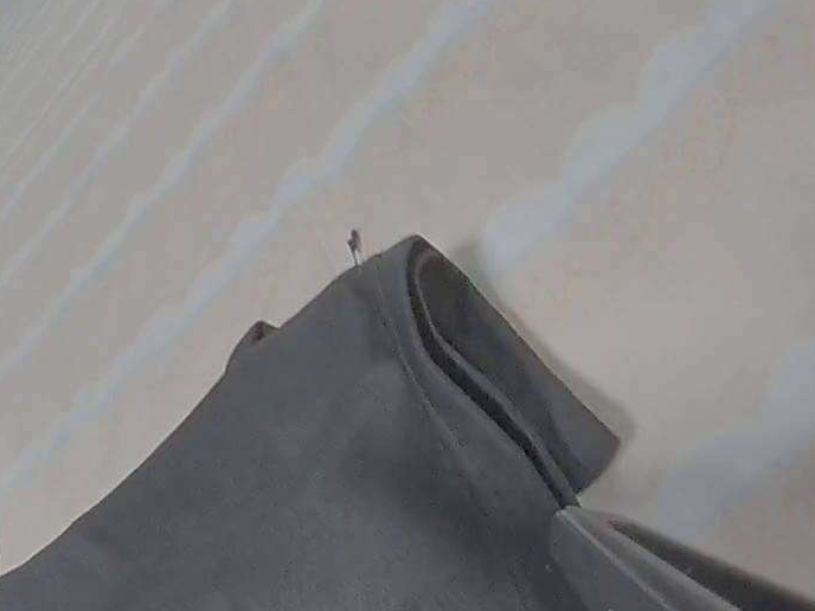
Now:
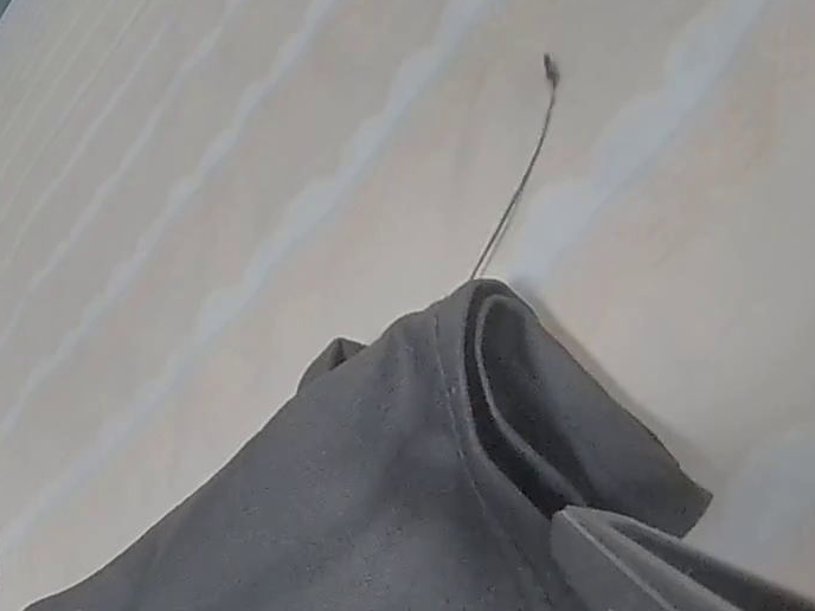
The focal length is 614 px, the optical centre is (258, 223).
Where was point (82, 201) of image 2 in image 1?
[10, 253]
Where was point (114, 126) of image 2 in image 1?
[43, 185]
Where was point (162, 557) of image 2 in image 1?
[20, 595]
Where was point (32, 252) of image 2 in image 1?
out of view
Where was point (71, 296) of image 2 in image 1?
out of view
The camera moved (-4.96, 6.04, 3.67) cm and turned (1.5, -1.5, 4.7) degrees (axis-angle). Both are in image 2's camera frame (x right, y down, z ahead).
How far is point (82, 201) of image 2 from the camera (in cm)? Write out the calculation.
Match in image 1: (10, 253)
Lens distortion: too large to triangulate
Depth ≈ 38.8 cm
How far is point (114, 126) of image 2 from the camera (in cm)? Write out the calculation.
Match in image 1: (43, 185)
Lens distortion: small
Corrected for the turn = (43, 185) rotated by (-1.5, 1.5, -4.7) degrees = (59, 218)
Disparity in y = 218 − 126 = 92 px
Pixels from centre = 218 − 223 = -5 px
Depth = (focal length × move down − pixels from centre × move ahead) ÷ disparity = (614 × 6.04 − (-5) × 3.67) ÷ 92 = (3708.56 − (-18.35)) ÷ 92 = 3726.91 ÷ 92 = 40.5 cm
